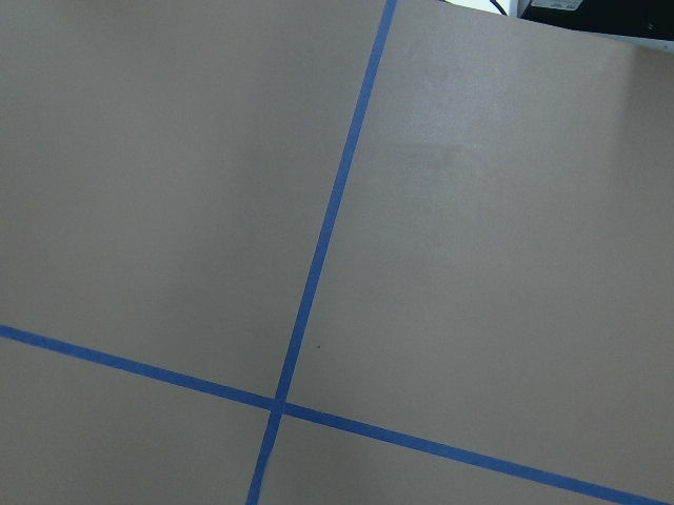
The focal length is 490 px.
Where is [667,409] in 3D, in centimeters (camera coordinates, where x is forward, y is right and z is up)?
(41.1, 28.0, -13.5)

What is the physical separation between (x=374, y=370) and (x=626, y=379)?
215mm

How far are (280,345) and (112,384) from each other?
0.491 ft

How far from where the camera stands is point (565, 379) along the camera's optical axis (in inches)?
16.37

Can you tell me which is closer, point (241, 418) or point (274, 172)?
point (241, 418)

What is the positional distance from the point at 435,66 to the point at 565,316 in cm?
25.6

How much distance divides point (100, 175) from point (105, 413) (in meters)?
0.214

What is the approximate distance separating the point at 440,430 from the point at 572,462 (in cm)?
11.2

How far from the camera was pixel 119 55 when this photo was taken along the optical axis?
46.4 cm

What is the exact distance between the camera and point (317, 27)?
1.524 feet

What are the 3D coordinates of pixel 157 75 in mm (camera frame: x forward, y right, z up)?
(460, -170, 167)

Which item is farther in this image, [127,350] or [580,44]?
[580,44]

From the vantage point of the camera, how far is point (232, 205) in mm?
442

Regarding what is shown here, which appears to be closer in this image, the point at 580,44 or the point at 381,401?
the point at 381,401

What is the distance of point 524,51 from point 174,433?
470 mm

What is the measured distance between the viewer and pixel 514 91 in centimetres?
45.2

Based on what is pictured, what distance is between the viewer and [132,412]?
417mm

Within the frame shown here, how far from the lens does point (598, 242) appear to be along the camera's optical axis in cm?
43.1

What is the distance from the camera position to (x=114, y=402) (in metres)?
0.419

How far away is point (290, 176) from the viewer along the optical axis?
44.5 centimetres

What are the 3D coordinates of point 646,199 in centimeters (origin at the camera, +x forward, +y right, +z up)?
(43.6, 27.8, 4.6)
